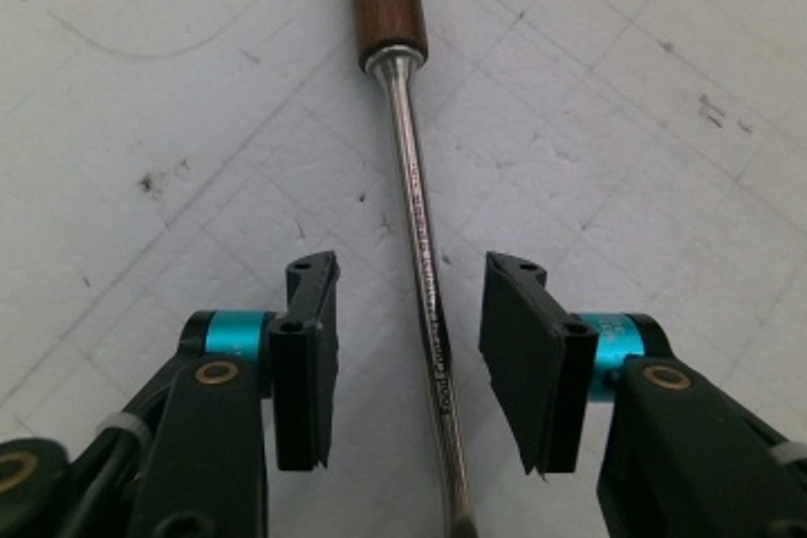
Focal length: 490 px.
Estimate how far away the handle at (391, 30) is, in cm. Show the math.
Physical span: about 1.4 cm
Edges: (358, 36), (424, 26)
Span in the image = sqrt((424 - 358)^2 + (36 - 26)^2) = 67 px
Distance = focal length * physical span / span in the image = 490 * 1.4 / 67 = 10.2 cm
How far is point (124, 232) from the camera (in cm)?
11.8
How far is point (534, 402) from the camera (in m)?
0.075
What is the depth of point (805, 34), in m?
0.133
